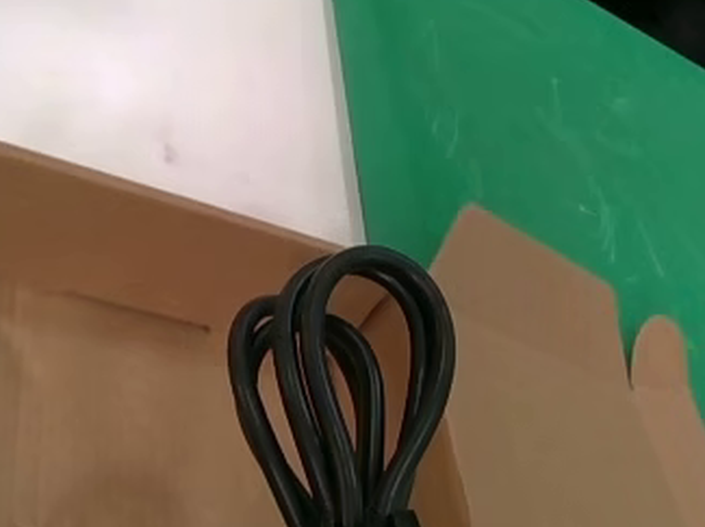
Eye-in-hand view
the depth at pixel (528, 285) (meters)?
0.380
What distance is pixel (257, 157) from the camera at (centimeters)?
40.5
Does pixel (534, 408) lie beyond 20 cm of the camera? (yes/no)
Yes.
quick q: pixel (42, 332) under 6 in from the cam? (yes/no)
No.
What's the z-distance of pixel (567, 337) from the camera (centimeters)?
39.2
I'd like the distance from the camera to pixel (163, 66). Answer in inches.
15.9
